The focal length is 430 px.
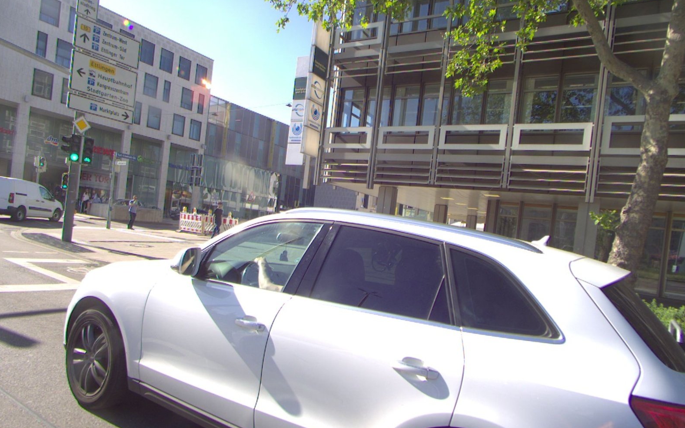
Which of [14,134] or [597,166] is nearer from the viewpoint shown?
[597,166]

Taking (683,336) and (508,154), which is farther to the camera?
(508,154)

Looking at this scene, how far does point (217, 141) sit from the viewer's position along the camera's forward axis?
6455 cm

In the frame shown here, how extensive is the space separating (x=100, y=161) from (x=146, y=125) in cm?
670

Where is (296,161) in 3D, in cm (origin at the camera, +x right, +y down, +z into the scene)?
(-220, -242, 2079)

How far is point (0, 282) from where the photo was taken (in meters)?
6.90

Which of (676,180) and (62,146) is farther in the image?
(62,146)

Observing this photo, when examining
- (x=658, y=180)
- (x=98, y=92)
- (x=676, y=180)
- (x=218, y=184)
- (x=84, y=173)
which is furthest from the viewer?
(x=218, y=184)

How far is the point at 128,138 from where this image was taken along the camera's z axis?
4988 cm

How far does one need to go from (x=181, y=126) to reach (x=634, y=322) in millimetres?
59232

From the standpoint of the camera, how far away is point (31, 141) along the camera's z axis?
1767 inches

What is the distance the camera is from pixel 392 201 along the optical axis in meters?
18.0

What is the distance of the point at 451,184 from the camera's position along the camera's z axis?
1511cm

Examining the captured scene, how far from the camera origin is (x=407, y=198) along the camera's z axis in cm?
2325

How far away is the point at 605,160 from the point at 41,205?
23.0 metres

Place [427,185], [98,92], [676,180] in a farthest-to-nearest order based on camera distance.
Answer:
[427,185] > [98,92] > [676,180]

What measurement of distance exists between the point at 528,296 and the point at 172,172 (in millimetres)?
61339

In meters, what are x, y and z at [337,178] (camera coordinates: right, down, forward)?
(-0.22, -1.38, 17.54)

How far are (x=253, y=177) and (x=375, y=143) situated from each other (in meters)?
56.4

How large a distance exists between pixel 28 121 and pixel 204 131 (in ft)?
67.2

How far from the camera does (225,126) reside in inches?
2559

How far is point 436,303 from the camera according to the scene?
3.15 m

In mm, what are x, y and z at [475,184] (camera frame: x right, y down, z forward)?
(4547, -981, 14773)
